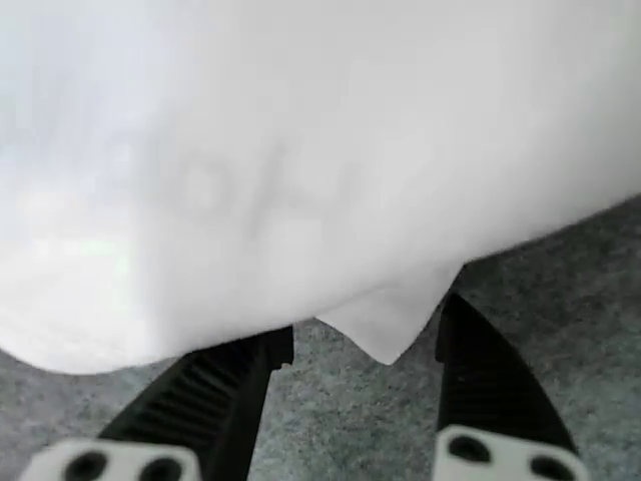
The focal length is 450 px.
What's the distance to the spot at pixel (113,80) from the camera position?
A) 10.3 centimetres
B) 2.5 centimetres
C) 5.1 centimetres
A) 10.3 centimetres

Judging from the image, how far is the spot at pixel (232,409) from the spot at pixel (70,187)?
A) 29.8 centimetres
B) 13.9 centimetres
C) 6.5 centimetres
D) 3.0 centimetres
C) 6.5 centimetres

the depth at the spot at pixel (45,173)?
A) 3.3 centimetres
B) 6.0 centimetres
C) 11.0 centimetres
C) 11.0 centimetres

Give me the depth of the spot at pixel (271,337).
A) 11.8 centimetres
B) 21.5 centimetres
A) 11.8 centimetres

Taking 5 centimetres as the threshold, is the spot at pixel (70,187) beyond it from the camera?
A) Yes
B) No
A) Yes

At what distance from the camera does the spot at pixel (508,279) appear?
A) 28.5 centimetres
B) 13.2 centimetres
B) 13.2 centimetres

